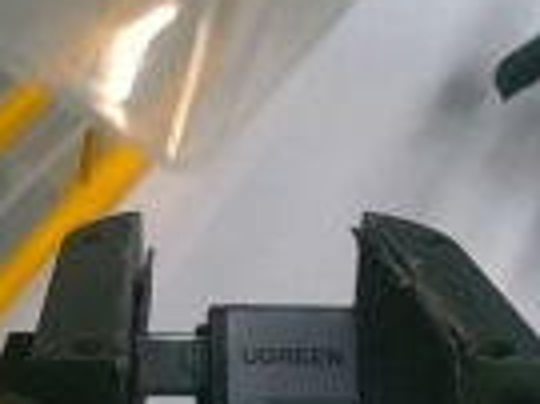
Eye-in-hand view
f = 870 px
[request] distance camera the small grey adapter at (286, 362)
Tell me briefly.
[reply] 9.3 cm.
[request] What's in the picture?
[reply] Two dark gripper jaws with a grey UGREEN-labelled device between them, over a pale surface with clear plastic and yellow strips at the upper left.
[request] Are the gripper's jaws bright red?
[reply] No, they're dark grey.
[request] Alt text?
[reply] A dark two-jawed gripper at a grey UGREEN-branded device above a pale surface.
